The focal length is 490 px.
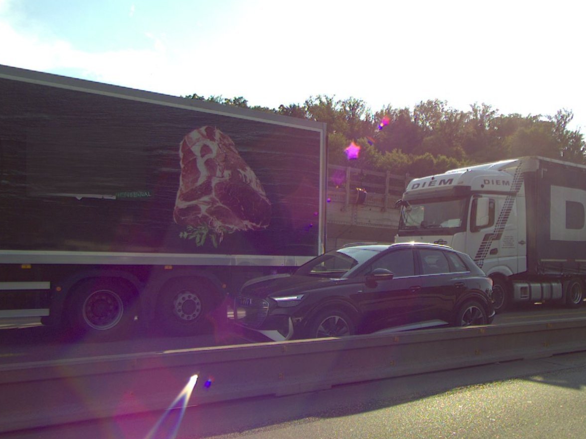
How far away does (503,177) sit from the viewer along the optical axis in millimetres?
12694

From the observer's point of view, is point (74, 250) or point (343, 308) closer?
point (343, 308)

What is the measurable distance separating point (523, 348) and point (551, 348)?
64cm

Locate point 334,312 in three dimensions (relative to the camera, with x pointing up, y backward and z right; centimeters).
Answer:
(-118, -639, 55)

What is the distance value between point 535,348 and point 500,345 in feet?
2.42

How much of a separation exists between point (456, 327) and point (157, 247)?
183 inches

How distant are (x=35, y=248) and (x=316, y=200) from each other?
4643mm

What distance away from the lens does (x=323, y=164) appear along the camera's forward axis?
938 centimetres

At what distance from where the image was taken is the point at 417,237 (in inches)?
504

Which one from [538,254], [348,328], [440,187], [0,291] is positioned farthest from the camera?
[538,254]

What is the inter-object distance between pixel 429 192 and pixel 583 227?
5.54 metres

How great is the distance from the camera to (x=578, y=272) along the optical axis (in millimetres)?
14828

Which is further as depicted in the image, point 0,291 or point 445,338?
point 0,291

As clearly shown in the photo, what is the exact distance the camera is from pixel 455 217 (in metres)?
12.1

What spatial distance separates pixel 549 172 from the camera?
45.2ft

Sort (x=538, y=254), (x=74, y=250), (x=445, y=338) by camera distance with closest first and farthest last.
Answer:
(x=445, y=338), (x=74, y=250), (x=538, y=254)

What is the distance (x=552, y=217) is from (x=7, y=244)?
43.6ft

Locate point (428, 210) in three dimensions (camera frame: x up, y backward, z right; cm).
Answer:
(24, -1407, 389)

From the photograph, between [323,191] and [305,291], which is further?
[323,191]

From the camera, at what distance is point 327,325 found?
634 cm

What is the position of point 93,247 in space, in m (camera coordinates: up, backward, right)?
(-0.40, -7.34, -3.00)

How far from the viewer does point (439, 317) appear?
7.47 metres

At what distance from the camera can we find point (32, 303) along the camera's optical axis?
28.1ft
